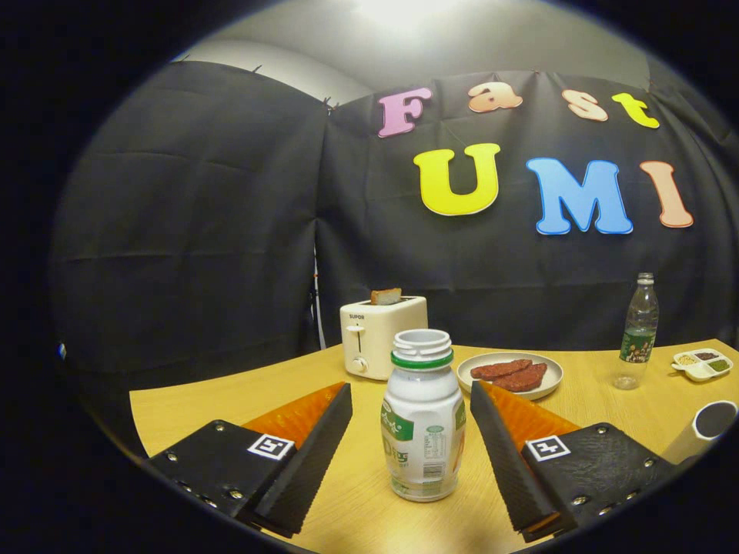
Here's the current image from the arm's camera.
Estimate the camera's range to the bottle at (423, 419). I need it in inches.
About 4.3 in.
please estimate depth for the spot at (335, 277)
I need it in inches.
The spot at (335, 277) sits about 37.0 in away.
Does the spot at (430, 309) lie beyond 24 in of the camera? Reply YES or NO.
YES
